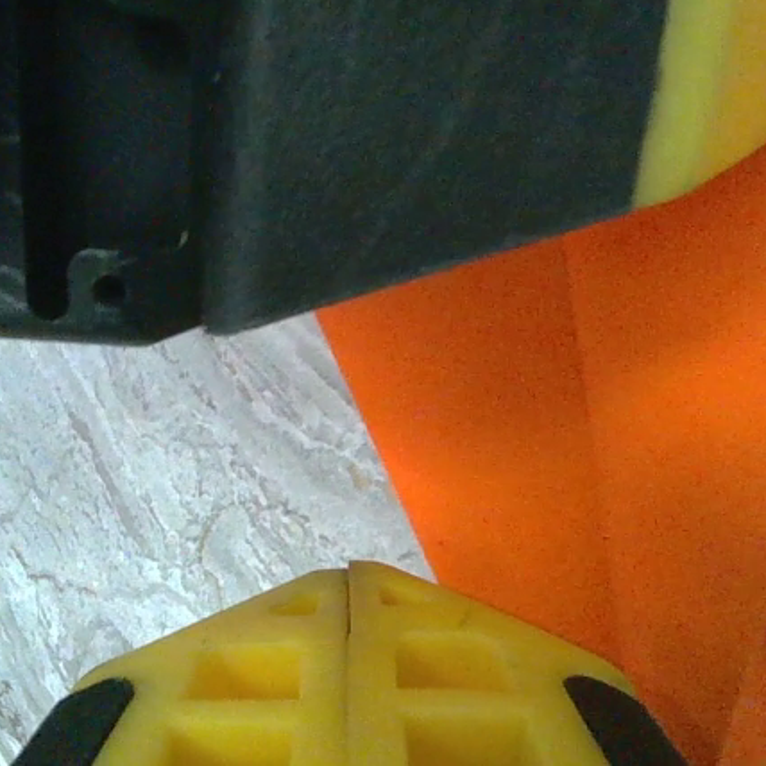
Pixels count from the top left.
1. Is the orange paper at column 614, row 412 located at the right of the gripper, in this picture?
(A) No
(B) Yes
(B)
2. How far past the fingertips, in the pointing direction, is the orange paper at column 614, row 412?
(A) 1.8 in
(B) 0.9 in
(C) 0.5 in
(C)
